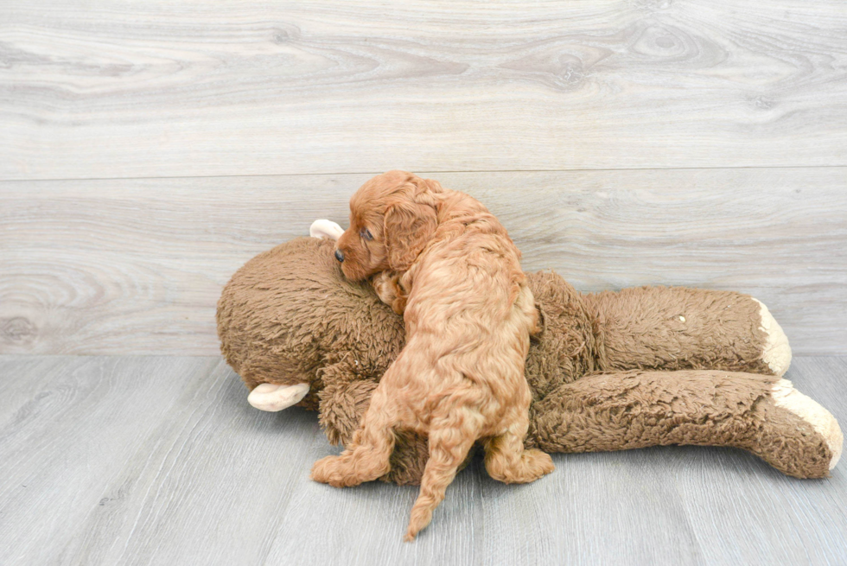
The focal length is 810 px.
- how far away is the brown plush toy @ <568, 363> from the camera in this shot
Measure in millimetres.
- About 737 millimetres
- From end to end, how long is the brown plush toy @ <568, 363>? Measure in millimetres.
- About 570 millimetres
